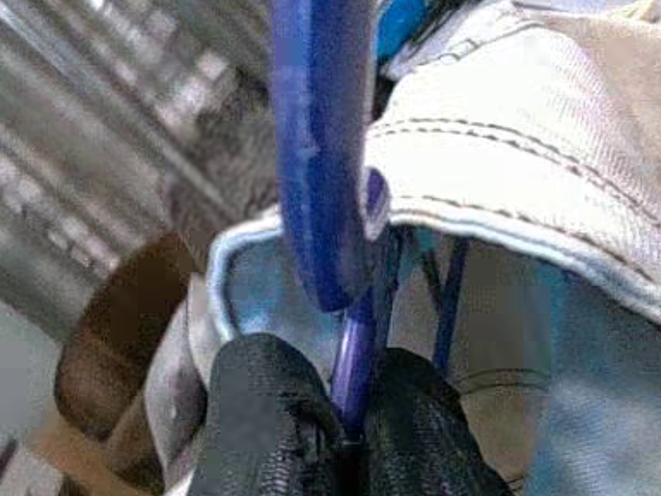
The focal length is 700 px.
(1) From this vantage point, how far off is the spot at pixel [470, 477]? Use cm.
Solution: ~6.6 cm
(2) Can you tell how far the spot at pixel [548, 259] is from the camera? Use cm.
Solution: ~9.8 cm
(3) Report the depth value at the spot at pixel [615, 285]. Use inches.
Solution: ~3.7 in
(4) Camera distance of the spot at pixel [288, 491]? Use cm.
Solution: ~6.0 cm
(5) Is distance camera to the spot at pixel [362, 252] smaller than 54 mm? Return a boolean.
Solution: False
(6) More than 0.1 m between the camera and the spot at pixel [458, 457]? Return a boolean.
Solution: False
